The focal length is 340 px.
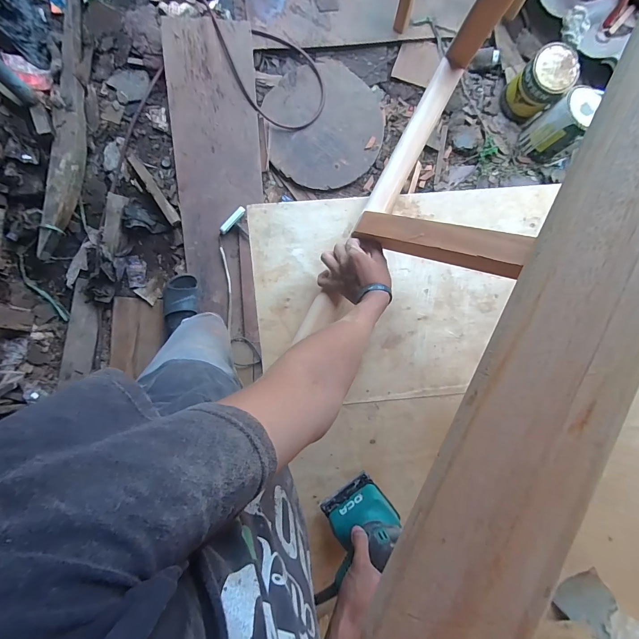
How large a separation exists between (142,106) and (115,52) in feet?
0.615

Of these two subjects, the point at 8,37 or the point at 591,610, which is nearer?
the point at 591,610

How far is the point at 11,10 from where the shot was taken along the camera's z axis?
1.077 metres

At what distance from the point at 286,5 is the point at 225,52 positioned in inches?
13.28

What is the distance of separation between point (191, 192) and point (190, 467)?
1282 mm

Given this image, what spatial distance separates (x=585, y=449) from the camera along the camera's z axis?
10.4 centimetres

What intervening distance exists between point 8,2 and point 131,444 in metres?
1.654

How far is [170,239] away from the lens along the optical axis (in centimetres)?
131.1

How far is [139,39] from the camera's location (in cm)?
118.6

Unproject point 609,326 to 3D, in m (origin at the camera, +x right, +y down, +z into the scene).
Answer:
(0.092, 0.002, 0.109)

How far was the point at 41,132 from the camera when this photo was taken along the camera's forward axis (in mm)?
1102

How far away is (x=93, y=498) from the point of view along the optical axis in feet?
0.415

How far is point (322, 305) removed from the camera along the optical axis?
0.584 metres

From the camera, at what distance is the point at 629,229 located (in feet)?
0.379

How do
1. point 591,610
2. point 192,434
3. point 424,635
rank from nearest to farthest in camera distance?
point 424,635 < point 192,434 < point 591,610

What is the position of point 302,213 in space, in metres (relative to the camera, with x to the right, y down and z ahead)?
(-0.031, -0.194, 0.625)

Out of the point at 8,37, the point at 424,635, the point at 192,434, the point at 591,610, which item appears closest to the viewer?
the point at 424,635

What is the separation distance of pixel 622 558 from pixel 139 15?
6.594ft

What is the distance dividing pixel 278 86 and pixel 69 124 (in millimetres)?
726

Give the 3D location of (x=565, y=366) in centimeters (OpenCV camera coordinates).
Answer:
(8.0, 1.5, 11.2)

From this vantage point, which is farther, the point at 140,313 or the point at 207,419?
the point at 140,313

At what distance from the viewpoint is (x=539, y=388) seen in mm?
114
